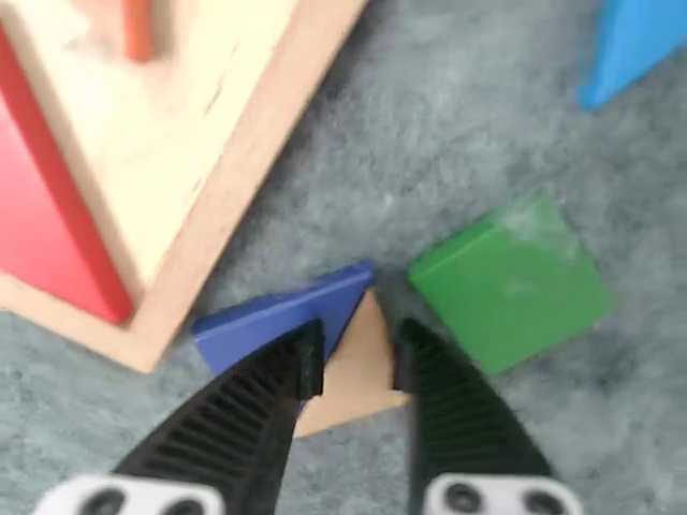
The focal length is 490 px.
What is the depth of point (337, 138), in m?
0.10
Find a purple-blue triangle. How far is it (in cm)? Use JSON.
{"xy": [230, 335], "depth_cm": 12.5}
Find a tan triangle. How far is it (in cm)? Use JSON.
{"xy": [359, 370], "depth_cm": 13.2}
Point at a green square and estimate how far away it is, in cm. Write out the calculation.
Pixel: (513, 284)
Edges: (449, 327), (580, 243)
Size in the image = √((580 − 449)² + (327 − 243)²) = 156 px
Actual size ≈ 3.6 cm
Distance = focal length × actual size / size in the image = 490 × 3.6 / 156 = 11.3 cm
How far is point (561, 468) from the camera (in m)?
0.15
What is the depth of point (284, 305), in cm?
12.2
